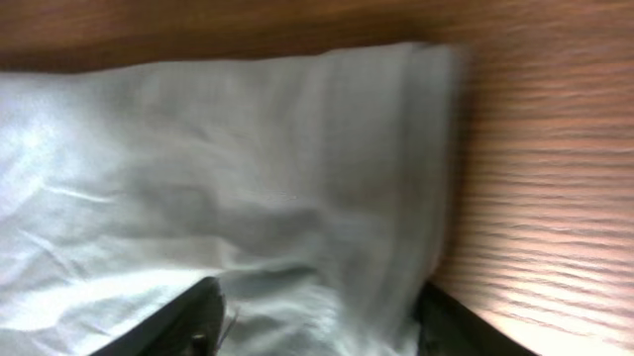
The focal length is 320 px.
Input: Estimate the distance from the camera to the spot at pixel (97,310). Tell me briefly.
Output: Maybe 14.0 centimetres.
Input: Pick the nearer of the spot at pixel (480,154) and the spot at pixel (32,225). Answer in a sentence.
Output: The spot at pixel (480,154) is closer to the camera.
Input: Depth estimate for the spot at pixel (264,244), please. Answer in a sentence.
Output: The spot at pixel (264,244) sits about 10.5 centimetres away.
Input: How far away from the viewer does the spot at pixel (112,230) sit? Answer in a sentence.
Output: It's 12.6 centimetres away.
